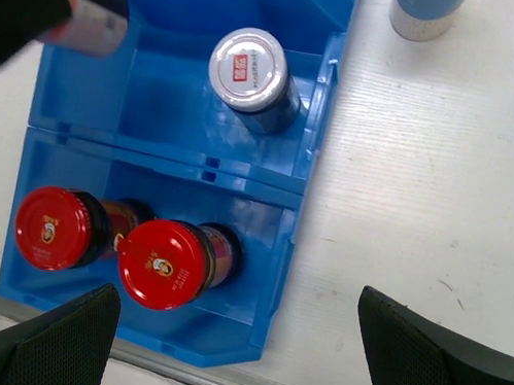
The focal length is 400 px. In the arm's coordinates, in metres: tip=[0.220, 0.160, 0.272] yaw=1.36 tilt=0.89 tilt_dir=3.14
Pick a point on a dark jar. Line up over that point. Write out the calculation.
Dark jar: pixel (67, 228)
Spot straight below the gripper: (312, 260)
Offset right in the image ≈ -0.171 m
Offset up in the image ≈ 0.028 m
Image right, in the arm's axes = (cos(yaw), sin(yaw)) = (cos(1.36), sin(1.36)) = (0.209, 0.978)
Image up, in the arm's axes = (-sin(yaw), cos(yaw)) = (-0.978, 0.209)
Move = offset right · image right + offset up · image up = -0.171 · (0.209, 0.978) + 0.028 · (-0.978, 0.209) = (-0.063, -0.161) m
New position = tip + move = (0.220, 0.160) + (-0.063, -0.161) = (0.157, -0.001) m
Length of the move = √((-0.063)² + (-0.161)²) = 0.173 m
Lined up before the move (within 0.02 m)? 0.173 ≥ 0.02, so no
